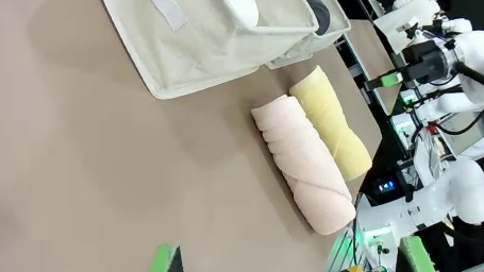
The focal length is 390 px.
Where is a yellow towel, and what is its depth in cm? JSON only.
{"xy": [314, 92], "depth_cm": 69.6}
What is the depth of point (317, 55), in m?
0.98
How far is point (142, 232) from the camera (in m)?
0.32
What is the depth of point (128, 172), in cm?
33.9
